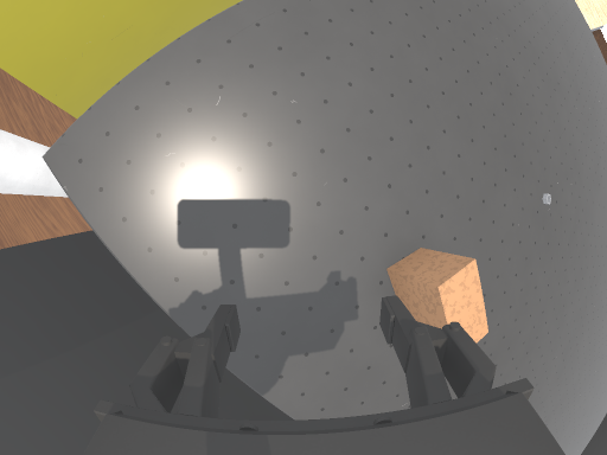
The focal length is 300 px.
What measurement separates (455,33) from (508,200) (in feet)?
0.62

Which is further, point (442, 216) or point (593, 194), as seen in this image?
point (593, 194)

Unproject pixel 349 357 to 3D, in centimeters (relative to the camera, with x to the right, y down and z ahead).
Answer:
(3.8, 10.8, 23.1)

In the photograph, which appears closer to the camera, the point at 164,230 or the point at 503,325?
the point at 164,230

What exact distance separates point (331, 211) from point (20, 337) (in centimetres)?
28.4

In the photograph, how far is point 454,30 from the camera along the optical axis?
0.24 metres

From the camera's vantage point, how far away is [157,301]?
18.7 cm

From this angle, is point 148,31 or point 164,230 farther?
point 148,31

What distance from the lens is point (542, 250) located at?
11.95 inches

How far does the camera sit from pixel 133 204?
179 millimetres

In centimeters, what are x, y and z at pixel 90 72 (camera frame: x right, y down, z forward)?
(-29.3, -21.3, 30.2)

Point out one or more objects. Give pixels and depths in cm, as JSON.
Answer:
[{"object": "box", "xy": [441, 290], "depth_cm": 17.2}]

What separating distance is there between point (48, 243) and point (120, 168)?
0.25 meters

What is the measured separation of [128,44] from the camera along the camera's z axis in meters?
0.32

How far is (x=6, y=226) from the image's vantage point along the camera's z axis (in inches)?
25.38

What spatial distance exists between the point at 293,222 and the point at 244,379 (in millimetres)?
127

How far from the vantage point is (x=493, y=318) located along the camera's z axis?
28.1 cm

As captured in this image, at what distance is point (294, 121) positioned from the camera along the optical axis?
0.21 m
